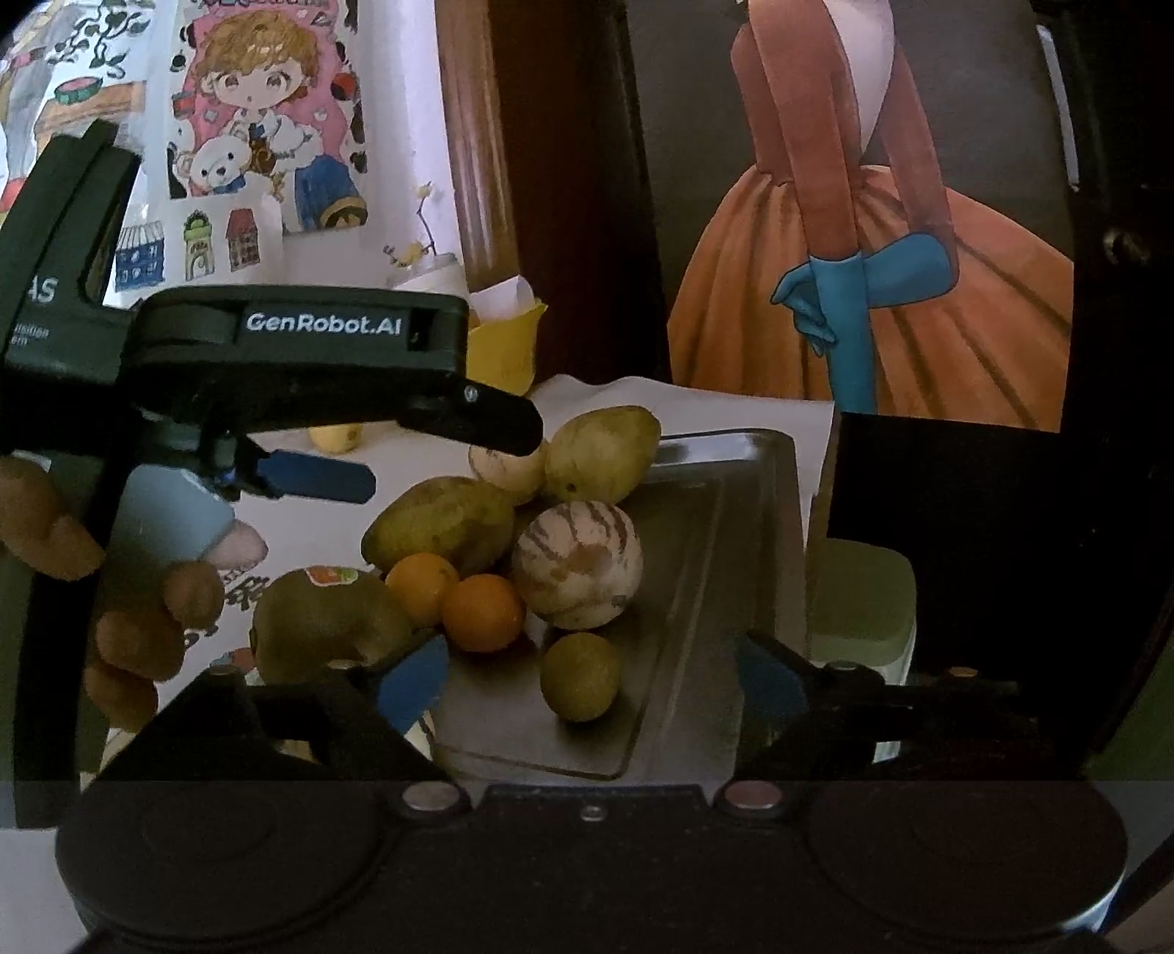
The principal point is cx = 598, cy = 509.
Prompt: From the gripper camera's point of view, where exactly is the kiwi? Please answer with x, y, z in inches using the axes x right, y up, z forward.
Response: (-3.7, -1.6, 6.8)

